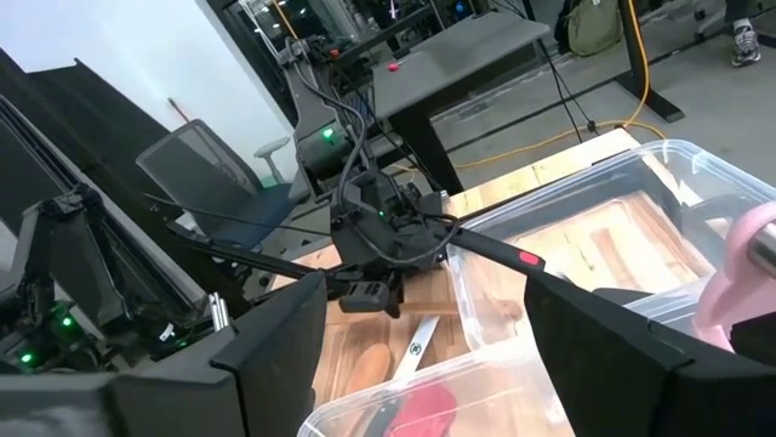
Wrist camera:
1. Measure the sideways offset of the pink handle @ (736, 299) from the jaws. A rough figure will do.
15 centimetres right
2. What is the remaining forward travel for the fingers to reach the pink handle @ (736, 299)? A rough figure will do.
6 centimetres
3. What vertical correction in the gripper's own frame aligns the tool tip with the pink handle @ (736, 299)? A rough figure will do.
4 centimetres down
